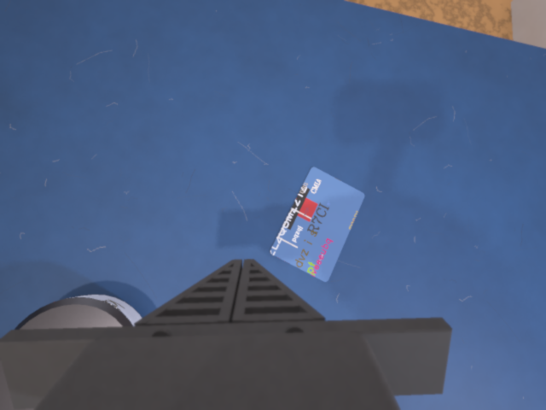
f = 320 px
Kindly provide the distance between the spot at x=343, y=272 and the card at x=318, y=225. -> Around 4.5 cm, point to point.
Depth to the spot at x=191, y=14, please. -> That's 29.5 cm.
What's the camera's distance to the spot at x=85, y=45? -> It's roughly 27.4 cm from the lens.
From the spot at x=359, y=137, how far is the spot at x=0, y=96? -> I get 30.4 cm.
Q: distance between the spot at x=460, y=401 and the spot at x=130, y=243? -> ~29.3 cm
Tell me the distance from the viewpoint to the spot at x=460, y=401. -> The depth is 25.5 cm.
